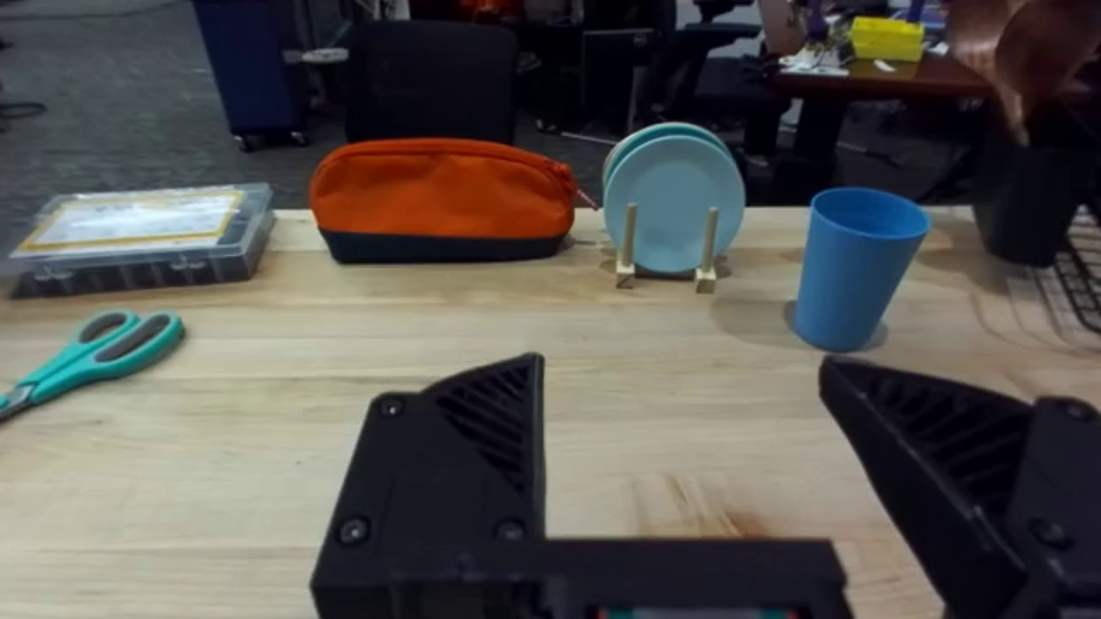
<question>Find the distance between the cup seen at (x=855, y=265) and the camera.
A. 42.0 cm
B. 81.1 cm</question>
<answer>A</answer>
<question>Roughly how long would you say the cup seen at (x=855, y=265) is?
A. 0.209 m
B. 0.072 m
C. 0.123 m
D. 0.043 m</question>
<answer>C</answer>
